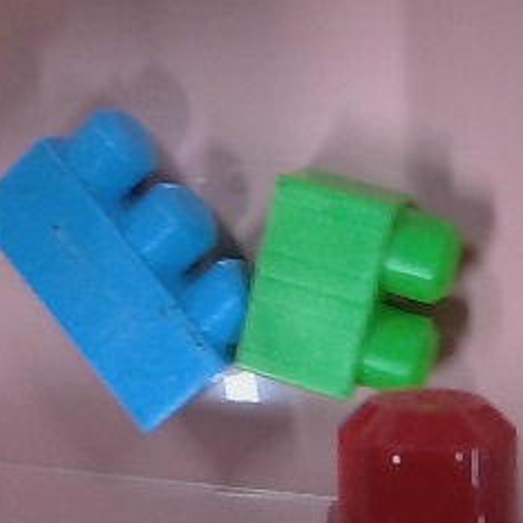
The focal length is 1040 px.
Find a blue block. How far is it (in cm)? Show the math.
Position in the image: (110, 249)
Edge pixels: (37, 143), (218, 374)
Size in the image = sqrt((218 - 37)**2 + (374 - 143)**2) = 293 px
Real size ~ 9.5 cm
Depth = focal length * real size / size in the image = 1040 * 9.5 / 293 = 33.7 cm
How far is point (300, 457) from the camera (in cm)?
36.4
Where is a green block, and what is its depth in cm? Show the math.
Position in the image: (349, 246)
Edge pixels: (325, 391), (376, 187)
Size in the image = sqrt((376 - 325)**2 + (391 - 187)**2) = 210 px
Real size ~ 6.5 cm
Depth = focal length * real size / size in the image = 1040 * 6.5 / 210 = 32.2 cm
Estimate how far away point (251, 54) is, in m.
0.353
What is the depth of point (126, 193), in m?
0.345
